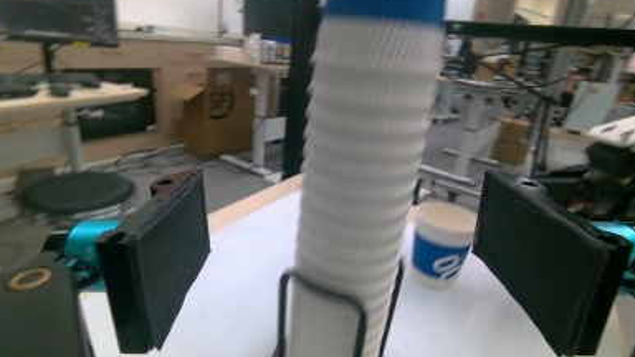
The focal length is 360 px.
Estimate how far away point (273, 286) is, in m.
0.436
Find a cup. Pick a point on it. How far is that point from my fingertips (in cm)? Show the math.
Where the fingertips would meet: at (342, 206), depth ≈ 11.2 cm
Cup: at (444, 230), depth ≈ 41.8 cm
Ahead = object depth - fingertip depth = 41.8 - 11.2 = 30.6 cm
Right of the fingertips ≈ 14.8 cm
Down from the fingertips ≈ 4.7 cm
Distance = sqrt(ahead^2 + right^2 + down^2) = sqrt(30.6^2 + 14.8^2 + 4.7^2) = 34.3 cm
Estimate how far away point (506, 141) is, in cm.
320.3
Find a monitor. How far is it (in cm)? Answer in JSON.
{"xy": [66, 17], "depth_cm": 149.6}
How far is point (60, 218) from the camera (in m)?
0.979
